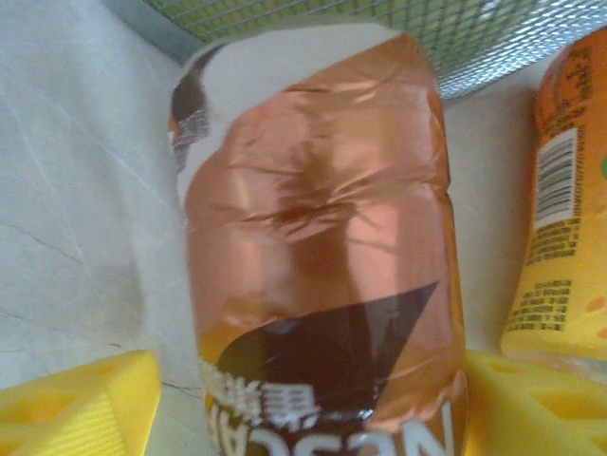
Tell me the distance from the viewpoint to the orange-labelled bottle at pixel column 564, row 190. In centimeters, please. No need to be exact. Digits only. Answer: 12
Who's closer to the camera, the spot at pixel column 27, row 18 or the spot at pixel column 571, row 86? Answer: spot at pixel column 27, row 18
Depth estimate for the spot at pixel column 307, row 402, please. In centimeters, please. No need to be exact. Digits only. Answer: 6
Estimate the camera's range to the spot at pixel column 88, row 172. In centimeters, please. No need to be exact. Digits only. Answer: 10
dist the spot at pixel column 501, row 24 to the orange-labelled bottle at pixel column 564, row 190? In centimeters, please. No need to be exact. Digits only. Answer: 7
